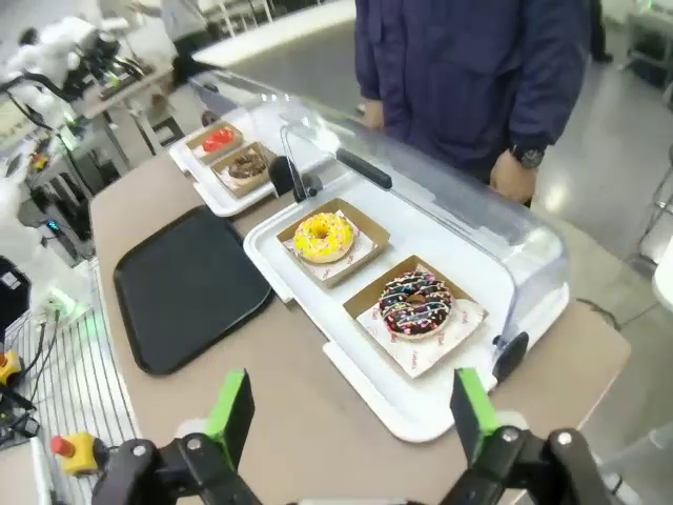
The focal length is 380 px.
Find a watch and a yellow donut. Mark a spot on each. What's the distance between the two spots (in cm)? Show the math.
Watch: at (529, 157), depth ~ 60.8 cm
Yellow donut: at (323, 237), depth ~ 61.0 cm
Gap across the image ~ 39.8 cm
Depth gap = 61.0 - 60.8 = 0.2 cm
Distance = sqrt(gap across the image**2 + depth gap**2) = sqrt(39.8**2 + 0.2**2) = 39.8 cm
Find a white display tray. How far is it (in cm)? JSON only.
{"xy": [412, 405], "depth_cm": 41.1}
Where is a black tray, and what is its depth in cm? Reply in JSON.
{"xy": [187, 284], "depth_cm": 63.4}
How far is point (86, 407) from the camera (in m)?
0.66
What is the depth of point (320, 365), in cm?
48.0
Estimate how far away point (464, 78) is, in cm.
58.8
